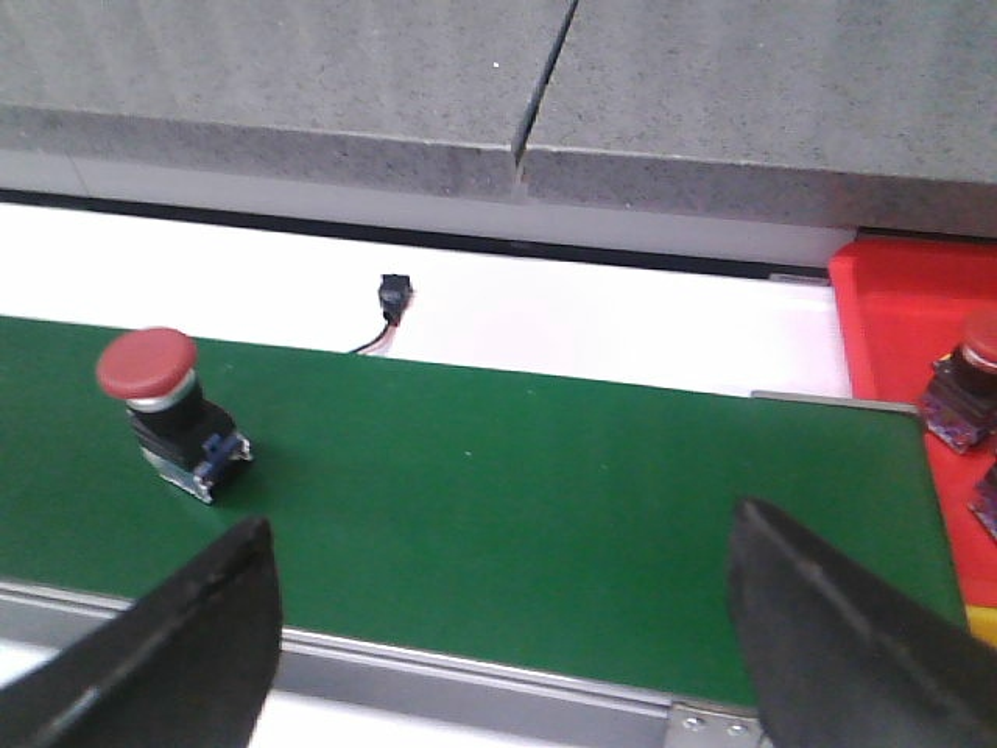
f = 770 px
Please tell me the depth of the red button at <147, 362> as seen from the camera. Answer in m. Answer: 0.297 meters
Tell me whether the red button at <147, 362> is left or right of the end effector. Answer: left
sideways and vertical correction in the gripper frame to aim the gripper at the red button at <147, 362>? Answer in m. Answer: 0.138 meters left; 0.036 meters down
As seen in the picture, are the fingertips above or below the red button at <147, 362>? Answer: below
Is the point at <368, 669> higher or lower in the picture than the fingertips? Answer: lower
